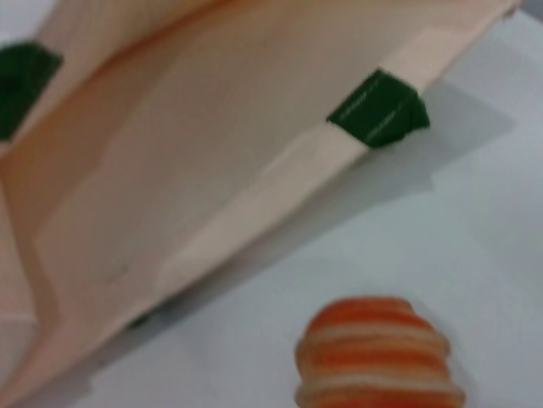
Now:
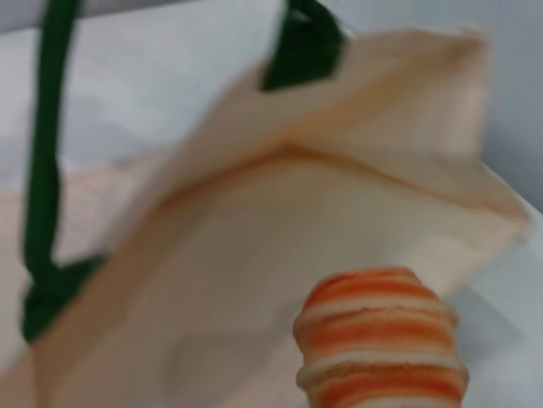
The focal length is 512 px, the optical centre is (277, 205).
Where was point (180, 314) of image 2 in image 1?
[156, 154]
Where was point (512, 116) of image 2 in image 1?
out of view
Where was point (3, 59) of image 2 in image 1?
out of view
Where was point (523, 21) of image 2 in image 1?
out of view
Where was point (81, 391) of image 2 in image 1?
[65, 235]
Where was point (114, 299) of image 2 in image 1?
[84, 150]
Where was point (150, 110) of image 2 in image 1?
out of view
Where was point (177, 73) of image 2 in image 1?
out of view
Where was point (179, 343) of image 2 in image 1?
[160, 179]
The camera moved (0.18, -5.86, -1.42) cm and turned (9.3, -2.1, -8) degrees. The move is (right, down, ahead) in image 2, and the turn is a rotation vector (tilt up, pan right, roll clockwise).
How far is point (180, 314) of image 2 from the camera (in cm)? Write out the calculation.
In image 1: (156, 154)
Lens distortion: small
Corrected for the turn = (156, 154) rotated by (-9.3, 2.1, 8) degrees = (179, 222)
Shift in y = 222 - 314 = -92 px
Pixels from centre = 222 - 205 = 17 px
Depth = (focal length * move down - pixels from centre * move ahead) / shift = (512 * (-5.86) - 17 * (-1.42)) / (-92) = (-3000.32 - (-24.14)) / (-92) = -2976.18 / (-92) = 32.3 cm
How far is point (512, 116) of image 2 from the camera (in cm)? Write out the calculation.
In image 1: out of view, so can't triangulate
Depth by eye ~ 49.7 cm
